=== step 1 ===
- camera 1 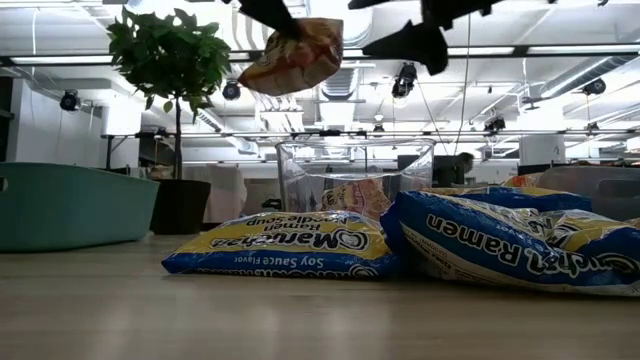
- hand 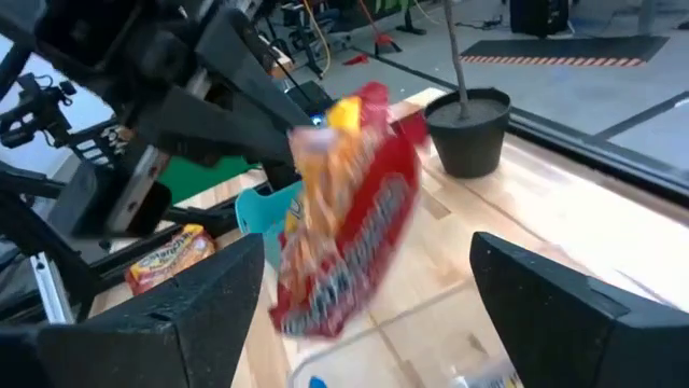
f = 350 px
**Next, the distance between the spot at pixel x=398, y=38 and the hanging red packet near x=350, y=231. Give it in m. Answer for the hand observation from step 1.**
4.36

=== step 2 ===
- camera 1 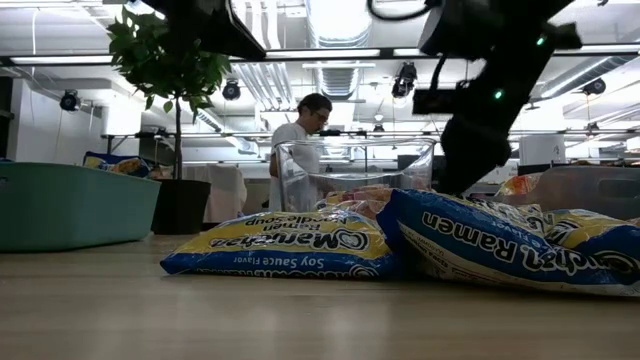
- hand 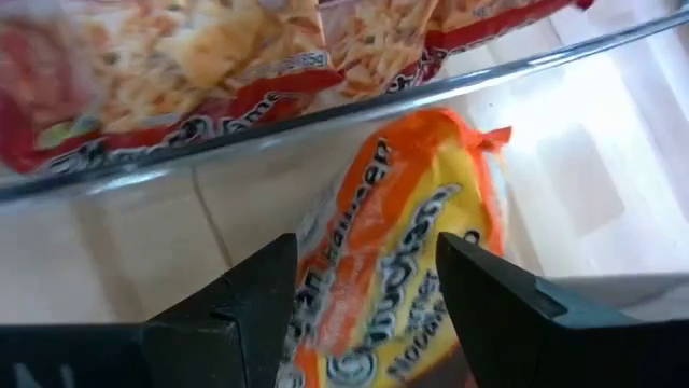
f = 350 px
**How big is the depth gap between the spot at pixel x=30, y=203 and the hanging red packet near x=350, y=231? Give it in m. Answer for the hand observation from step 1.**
0.35

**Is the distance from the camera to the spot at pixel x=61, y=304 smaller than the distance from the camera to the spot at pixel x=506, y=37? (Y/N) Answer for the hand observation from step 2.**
Y

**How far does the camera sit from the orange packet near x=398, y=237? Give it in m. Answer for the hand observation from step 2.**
0.11

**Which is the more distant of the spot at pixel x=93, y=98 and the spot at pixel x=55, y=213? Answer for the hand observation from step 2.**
spot at pixel x=55, y=213

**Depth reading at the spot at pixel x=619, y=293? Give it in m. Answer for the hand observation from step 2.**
0.12

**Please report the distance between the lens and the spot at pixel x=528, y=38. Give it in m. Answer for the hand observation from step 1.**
2.95

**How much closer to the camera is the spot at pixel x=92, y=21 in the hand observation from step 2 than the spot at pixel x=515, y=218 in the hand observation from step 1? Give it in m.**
0.33

